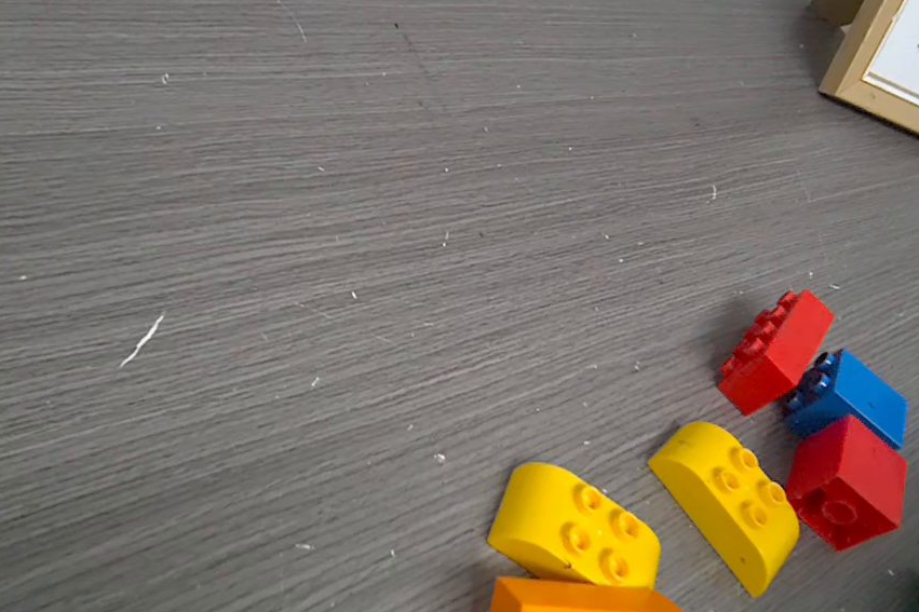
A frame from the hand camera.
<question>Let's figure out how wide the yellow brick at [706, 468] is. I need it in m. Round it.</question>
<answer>0.04 meters</answer>
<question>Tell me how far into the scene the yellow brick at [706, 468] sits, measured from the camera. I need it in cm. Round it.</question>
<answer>29 centimeters</answer>
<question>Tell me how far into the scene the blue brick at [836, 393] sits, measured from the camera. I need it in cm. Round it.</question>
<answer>33 centimeters</answer>
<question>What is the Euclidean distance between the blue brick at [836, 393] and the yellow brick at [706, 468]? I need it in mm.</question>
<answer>85 millimeters</answer>
